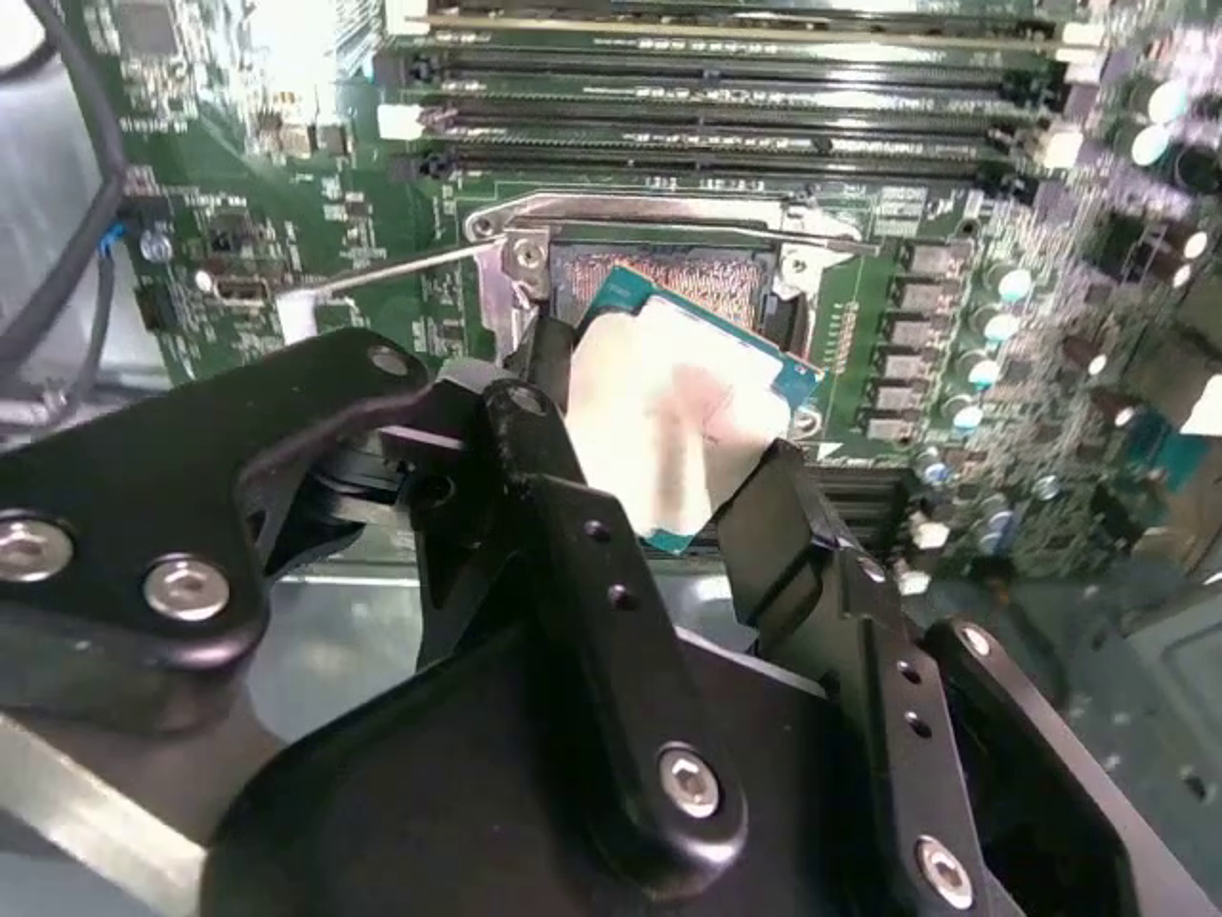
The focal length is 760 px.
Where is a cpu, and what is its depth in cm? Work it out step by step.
Position in the image: (659, 423)
Endpoints: (571, 365), (753, 467)
Size in pixels = sqrt((753 - 571)^2 + (467 - 365)^2) = 209 px
True size ≈ 4.2 cm
Distance = focal length * true size / size in pixels = 760 * 4.2 / 209 = 15.3 cm
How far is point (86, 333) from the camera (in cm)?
23.2
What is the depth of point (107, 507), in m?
0.06
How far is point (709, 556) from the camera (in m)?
0.26
